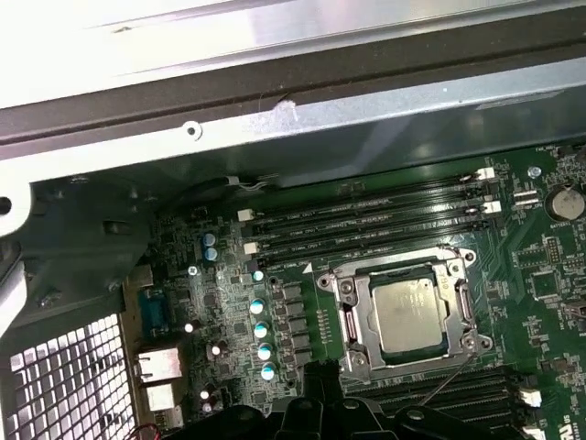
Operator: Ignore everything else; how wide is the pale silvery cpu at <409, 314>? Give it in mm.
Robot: 49
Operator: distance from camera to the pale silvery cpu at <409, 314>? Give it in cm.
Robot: 22.3
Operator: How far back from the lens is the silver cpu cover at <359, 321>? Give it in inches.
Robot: 8.8
